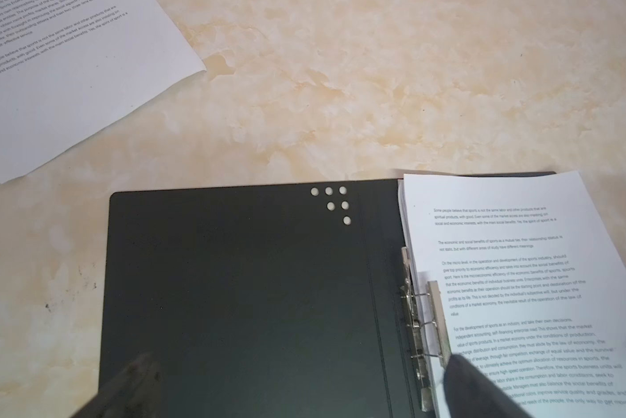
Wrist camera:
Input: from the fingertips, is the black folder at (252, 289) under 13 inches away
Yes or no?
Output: yes
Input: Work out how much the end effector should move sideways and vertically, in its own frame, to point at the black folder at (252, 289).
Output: left 1.6 inches; down 3.8 inches
